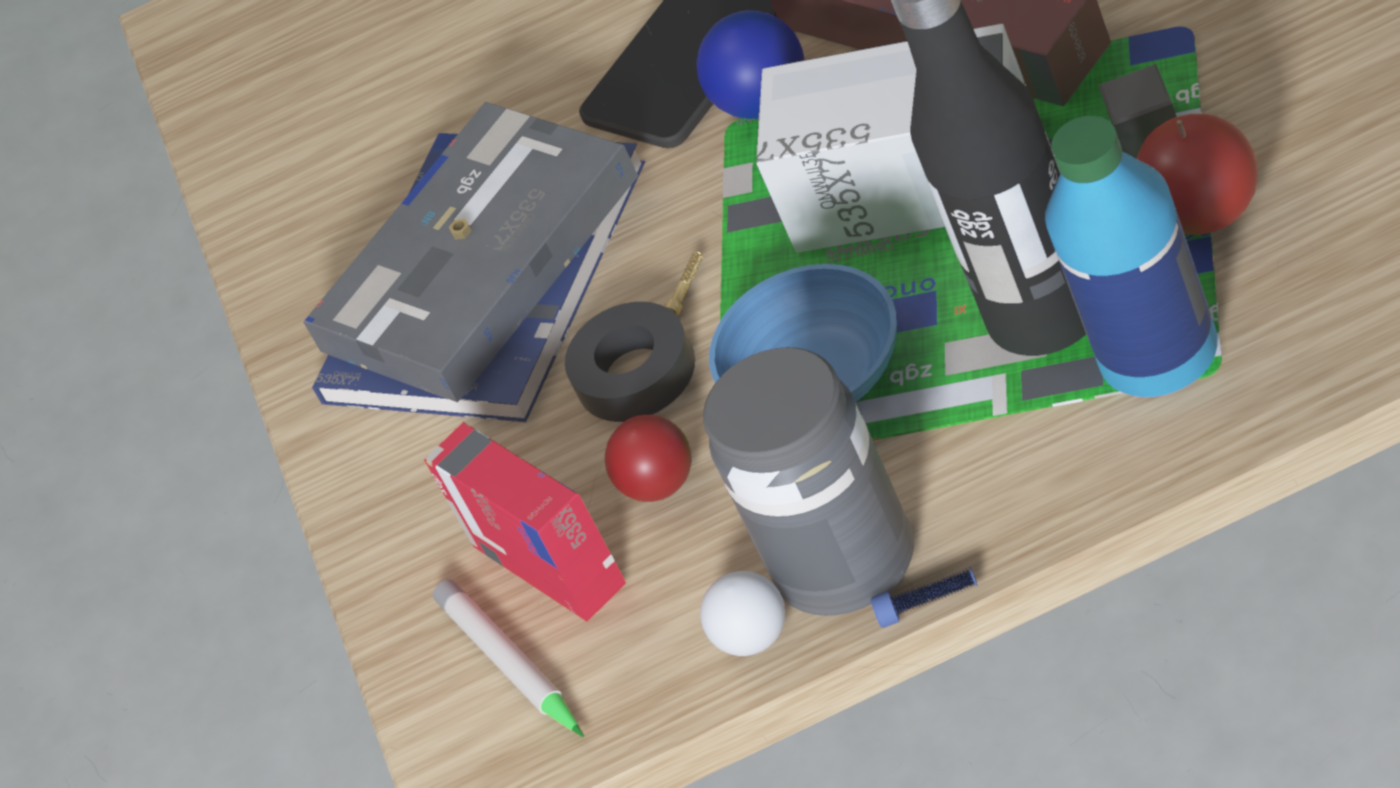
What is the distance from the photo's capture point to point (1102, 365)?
1.951 m

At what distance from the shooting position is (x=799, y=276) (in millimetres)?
2035

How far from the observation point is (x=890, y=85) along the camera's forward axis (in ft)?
6.688

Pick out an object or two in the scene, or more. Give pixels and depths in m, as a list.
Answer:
- ball (742, 613): 1.897 m

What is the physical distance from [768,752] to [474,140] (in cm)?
94.5

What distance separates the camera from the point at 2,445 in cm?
346.4

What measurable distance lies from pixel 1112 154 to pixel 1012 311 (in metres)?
0.137

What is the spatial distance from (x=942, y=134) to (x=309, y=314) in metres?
0.394

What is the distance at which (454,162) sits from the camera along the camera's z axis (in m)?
2.150

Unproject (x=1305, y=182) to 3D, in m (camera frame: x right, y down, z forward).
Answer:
(0.298, -0.104, 2.008)

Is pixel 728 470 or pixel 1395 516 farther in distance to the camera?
pixel 1395 516

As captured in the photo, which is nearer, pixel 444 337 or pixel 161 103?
pixel 444 337

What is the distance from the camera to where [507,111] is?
2162 millimetres

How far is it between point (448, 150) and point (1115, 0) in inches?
14.14

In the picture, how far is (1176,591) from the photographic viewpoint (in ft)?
9.759

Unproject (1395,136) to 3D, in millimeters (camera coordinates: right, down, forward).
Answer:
(342, -127, 2009)

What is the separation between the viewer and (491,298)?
2075 mm

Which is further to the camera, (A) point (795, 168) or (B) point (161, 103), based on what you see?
(B) point (161, 103)
